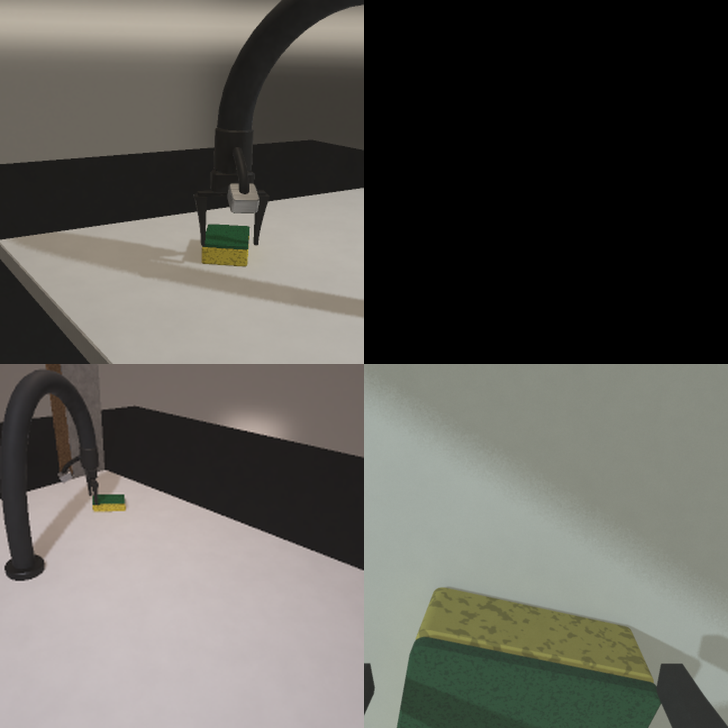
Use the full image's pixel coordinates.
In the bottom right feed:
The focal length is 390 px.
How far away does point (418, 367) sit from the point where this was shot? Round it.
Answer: I'd say 10 centimeters.
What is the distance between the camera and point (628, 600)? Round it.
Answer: Depth: 14 centimeters.
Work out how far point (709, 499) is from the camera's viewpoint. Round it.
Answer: 12 centimeters from the camera.
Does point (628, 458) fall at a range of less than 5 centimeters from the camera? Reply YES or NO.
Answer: NO
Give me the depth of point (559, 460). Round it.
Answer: That's 11 centimeters.
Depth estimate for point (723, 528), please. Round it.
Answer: 13 centimeters.
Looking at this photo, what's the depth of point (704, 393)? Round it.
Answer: Looks like 11 centimeters.
